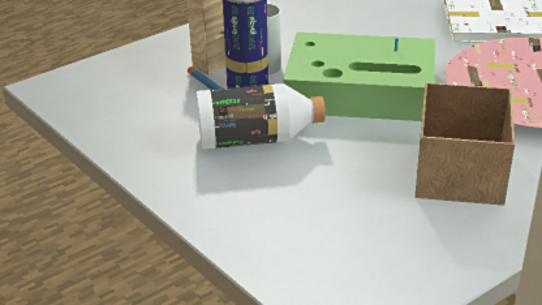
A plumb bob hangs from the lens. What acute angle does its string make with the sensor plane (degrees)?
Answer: 33 degrees.
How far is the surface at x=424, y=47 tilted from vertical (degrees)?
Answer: 90 degrees.
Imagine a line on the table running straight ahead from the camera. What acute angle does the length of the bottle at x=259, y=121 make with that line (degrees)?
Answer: 82 degrees.
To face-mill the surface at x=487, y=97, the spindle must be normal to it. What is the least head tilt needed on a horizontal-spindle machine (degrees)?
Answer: 0 degrees.
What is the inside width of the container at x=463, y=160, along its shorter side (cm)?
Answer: 9.0 cm.
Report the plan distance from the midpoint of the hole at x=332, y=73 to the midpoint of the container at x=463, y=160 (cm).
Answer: 19.9 cm.
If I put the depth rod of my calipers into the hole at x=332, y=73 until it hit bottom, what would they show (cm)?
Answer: 1.1 cm.
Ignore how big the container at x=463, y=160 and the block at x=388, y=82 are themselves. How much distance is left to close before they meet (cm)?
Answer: 4.3 cm.
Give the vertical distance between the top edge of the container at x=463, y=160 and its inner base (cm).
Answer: 7.4 cm.
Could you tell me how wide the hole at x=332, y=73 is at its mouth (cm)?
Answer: 2.5 cm.
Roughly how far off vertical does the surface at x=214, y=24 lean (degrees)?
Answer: 0 degrees.
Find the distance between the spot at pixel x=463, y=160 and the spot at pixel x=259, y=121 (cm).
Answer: 23.3 cm.
